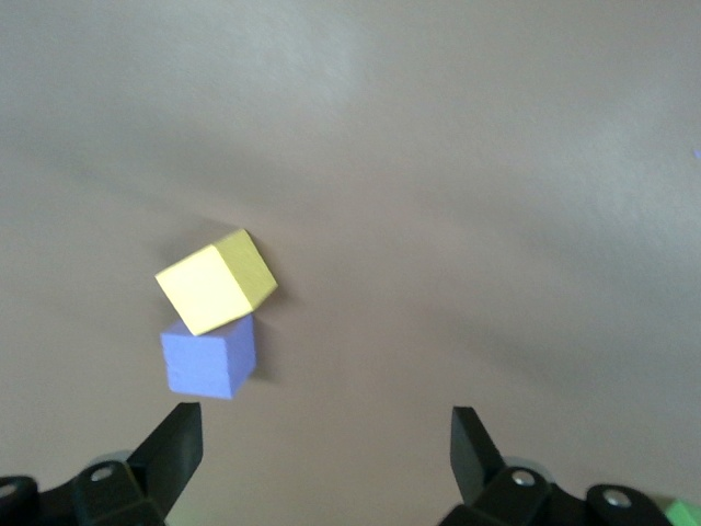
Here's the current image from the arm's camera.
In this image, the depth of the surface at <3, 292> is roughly 444 mm.
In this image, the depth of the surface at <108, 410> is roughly 475 mm.
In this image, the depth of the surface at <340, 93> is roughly 335 mm.
